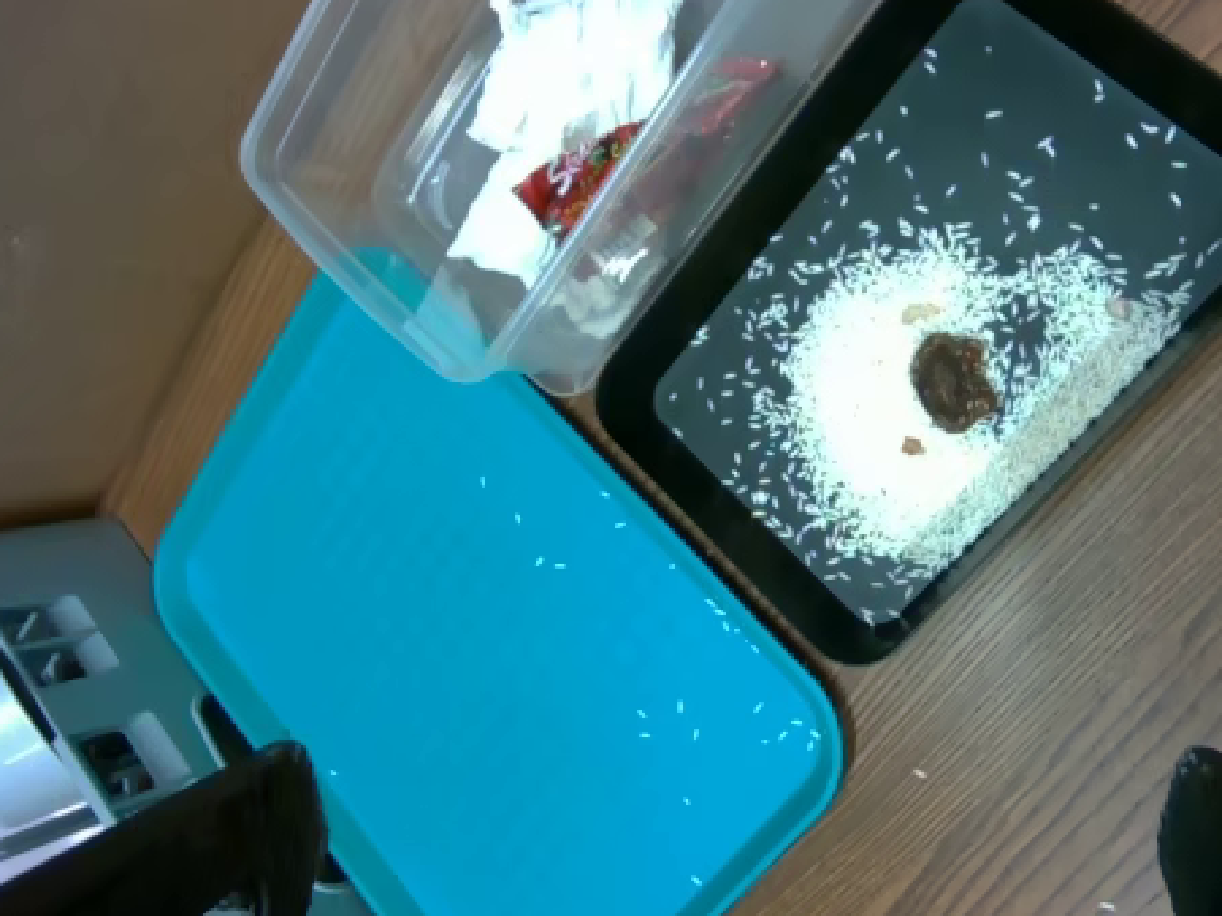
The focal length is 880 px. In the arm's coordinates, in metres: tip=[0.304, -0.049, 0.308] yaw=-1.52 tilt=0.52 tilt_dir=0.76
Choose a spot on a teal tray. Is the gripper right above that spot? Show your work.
Teal tray: pixel (448, 613)
Spot straight below the gripper: (991, 525)
Error right in the image ≈ -0.299 m
Error up in the image ≈ -0.064 m
Image right, in the arm's axes = (cos(yaw), sin(yaw)) = (cos(-1.52), sin(-1.52)) = (0.051, -0.999)
Image up, in the arm's axes = (-sin(yaw), cos(yaw)) = (0.999, 0.051)
Move = error right × image right + error up × image up = -0.299 × (0.051, -0.999) + (-0.064) × (0.999, 0.051) = (-0.079, 0.295) m
New position = tip + move = (0.304, -0.049) + (-0.079, 0.295) = (0.225, 0.246) m
Length of the move = √((-0.079)² + 0.295²) = 0.305 m
Lined up (within 0.02 m)? 0.305 ≥ 0.02, so no
